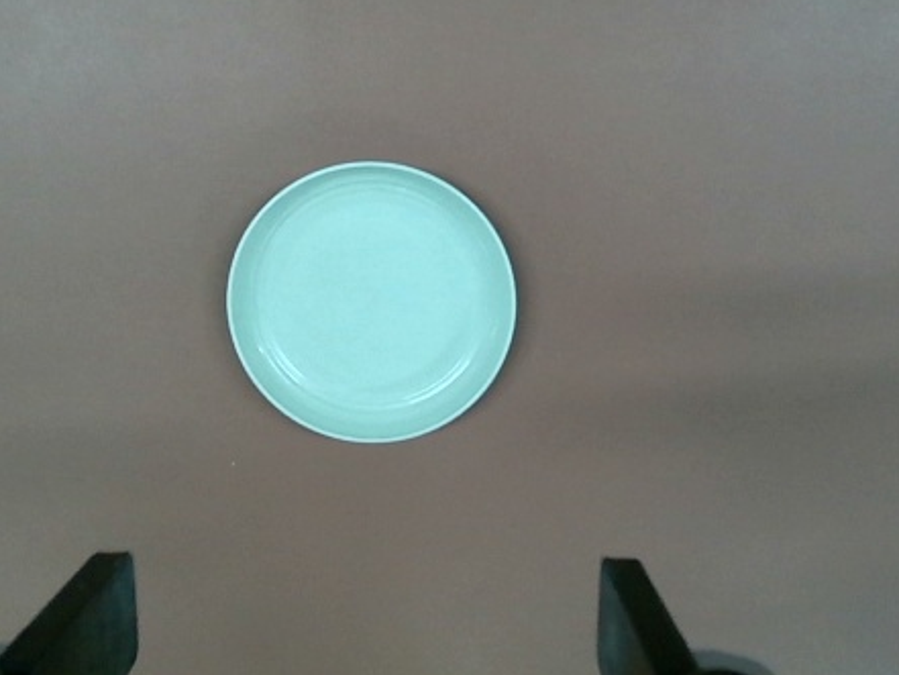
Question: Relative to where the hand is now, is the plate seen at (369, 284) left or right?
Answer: The answer is left.

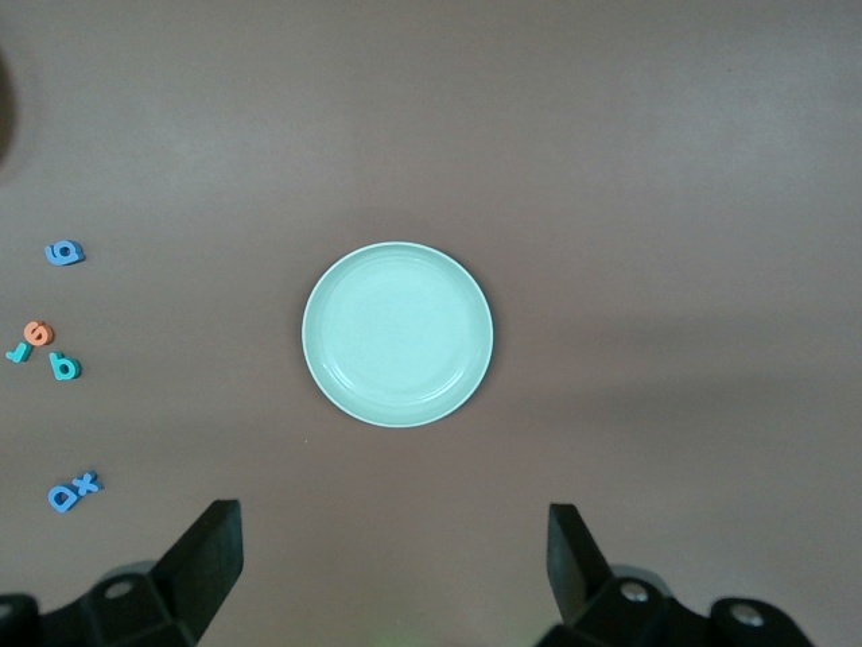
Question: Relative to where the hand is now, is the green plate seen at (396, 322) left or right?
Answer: The answer is left.

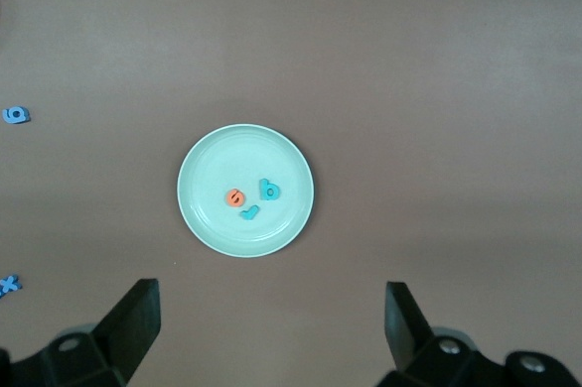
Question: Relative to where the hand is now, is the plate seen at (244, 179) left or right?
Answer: The answer is left.

